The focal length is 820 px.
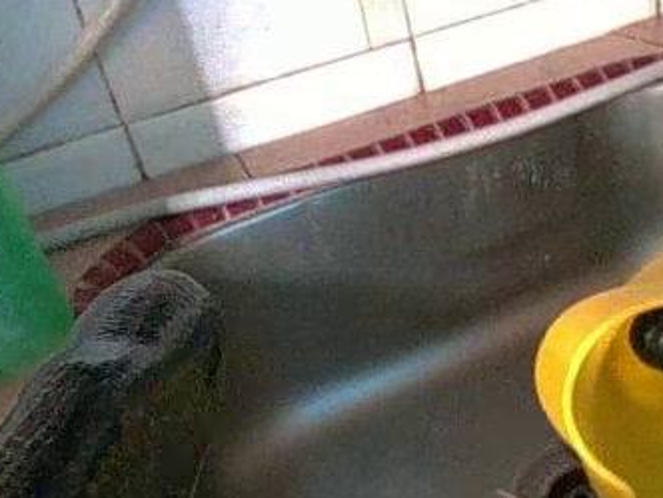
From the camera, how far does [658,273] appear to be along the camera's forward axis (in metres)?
0.237

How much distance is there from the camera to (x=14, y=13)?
46.1 cm

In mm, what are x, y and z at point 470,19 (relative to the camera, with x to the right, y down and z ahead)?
(93, -154, 535)

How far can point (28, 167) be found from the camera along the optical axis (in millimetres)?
490

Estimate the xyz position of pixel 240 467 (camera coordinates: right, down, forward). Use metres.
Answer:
(-0.049, 0.120, 0.443)

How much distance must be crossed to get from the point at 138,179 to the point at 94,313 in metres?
0.434

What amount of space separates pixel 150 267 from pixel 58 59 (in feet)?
0.454

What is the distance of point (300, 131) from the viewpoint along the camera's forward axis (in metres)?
0.527

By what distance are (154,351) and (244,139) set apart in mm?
445

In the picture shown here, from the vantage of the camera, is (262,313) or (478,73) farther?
(478,73)

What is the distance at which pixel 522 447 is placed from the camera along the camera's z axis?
0.438 metres

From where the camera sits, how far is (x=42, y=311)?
0.343 metres

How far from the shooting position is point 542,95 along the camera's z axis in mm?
484

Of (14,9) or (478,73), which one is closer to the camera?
(14,9)

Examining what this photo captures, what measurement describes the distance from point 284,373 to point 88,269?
0.415ft

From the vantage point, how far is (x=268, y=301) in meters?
0.461

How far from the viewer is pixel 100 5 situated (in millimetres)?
468

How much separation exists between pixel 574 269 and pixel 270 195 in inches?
8.20

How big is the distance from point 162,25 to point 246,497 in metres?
0.273

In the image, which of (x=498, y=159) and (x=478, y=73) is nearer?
(x=498, y=159)

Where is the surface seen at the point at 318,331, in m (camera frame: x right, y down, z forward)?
(-0.007, 0.049, 0.479)
